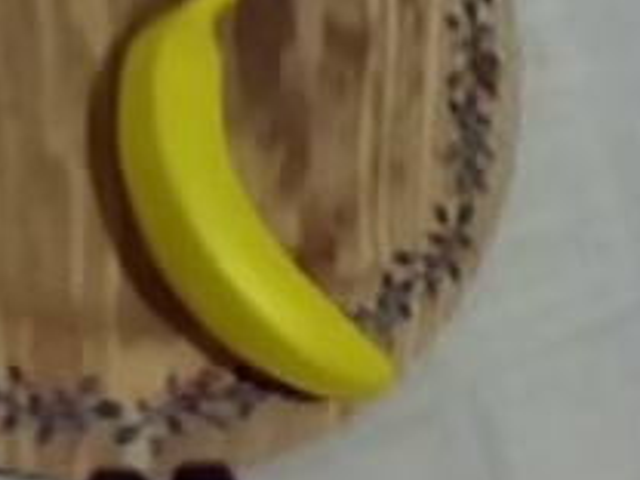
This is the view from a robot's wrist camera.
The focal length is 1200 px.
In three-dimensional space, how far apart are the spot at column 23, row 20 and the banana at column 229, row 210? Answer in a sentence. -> I'd say 9.9 centimetres.
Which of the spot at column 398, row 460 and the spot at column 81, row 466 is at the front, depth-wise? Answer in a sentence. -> Pretty sure it's the spot at column 81, row 466.
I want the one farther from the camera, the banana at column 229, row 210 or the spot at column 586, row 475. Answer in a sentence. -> The spot at column 586, row 475 is more distant.
